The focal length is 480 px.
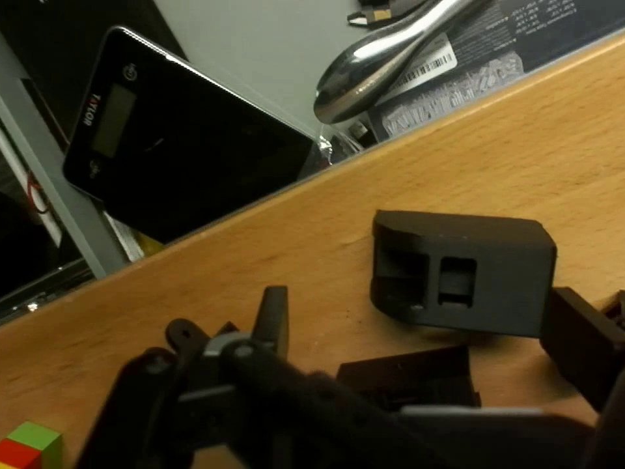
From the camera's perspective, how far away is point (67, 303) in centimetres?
33.4

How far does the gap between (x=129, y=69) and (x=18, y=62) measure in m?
0.13

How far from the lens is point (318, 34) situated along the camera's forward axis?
0.39 m

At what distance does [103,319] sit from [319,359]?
0.15 metres

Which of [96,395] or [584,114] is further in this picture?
[96,395]

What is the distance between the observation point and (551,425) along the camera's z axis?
91 mm

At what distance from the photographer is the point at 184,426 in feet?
0.36

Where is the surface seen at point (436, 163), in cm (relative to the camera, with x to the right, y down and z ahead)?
(6.4, -3.7, 24.4)

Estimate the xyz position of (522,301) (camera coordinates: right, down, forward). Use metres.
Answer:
(0.095, 0.030, 0.213)

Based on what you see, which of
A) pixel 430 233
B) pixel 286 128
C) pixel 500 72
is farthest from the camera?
pixel 286 128

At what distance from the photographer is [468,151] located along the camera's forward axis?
0.24m

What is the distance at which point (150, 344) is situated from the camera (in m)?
0.33

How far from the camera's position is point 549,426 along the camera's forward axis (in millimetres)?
91

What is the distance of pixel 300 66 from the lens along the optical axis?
0.40 m

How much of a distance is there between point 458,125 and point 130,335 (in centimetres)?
25.0

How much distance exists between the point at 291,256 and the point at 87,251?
9.80 inches

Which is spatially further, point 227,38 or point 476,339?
point 227,38
